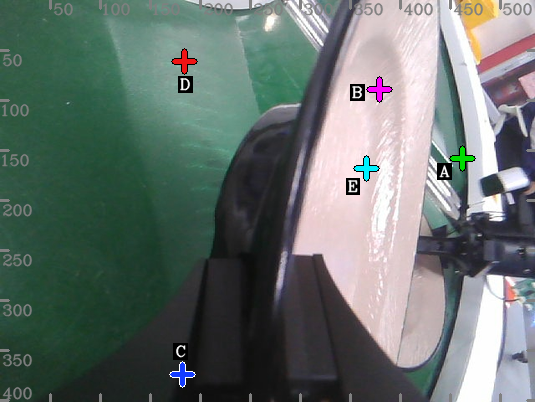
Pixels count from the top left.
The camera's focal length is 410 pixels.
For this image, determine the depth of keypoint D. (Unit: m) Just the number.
0.395

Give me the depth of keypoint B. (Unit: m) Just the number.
0.196

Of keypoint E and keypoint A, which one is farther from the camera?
keypoint A

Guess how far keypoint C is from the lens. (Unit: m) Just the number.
0.068

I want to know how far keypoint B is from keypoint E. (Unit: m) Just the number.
0.042

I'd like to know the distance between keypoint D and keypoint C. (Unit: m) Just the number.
0.364

